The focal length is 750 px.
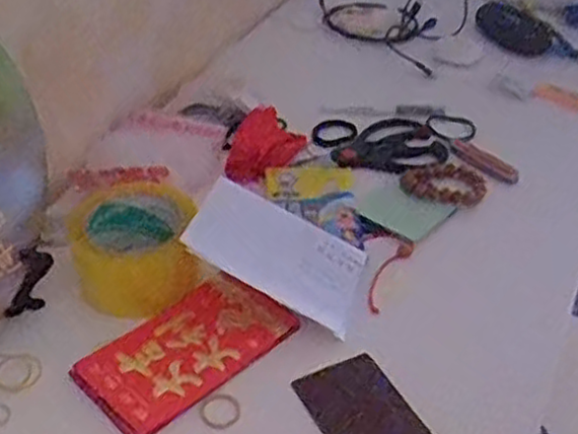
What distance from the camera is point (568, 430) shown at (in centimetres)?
92.3

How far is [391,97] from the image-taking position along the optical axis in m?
1.05

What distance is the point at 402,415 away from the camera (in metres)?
0.56

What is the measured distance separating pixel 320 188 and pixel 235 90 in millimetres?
192

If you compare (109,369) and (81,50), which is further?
(81,50)

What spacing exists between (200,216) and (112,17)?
251mm

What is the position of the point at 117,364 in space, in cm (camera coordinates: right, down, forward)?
(-13.3, 11.4, 57.4)

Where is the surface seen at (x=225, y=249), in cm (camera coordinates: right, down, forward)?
(-5.7, 3.0, 67.2)

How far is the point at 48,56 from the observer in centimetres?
69.2

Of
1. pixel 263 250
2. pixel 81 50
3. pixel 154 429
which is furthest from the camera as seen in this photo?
pixel 81 50

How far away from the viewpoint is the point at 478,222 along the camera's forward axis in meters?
0.79

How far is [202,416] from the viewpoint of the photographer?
0.55 metres

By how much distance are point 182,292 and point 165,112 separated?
10.91 inches

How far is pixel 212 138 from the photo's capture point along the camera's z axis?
2.690ft

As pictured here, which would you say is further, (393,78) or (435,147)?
(393,78)

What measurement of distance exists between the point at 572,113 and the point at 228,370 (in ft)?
1.95

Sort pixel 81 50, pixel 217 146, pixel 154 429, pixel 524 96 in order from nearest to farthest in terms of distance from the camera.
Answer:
pixel 154 429
pixel 81 50
pixel 217 146
pixel 524 96

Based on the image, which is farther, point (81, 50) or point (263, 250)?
point (81, 50)

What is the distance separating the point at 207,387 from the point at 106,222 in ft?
0.62

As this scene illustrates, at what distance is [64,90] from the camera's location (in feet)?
2.36

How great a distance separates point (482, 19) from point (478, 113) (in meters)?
0.21

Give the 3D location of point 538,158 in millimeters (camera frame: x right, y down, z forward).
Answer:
(314, -73, 951)

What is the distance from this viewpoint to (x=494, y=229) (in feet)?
2.63
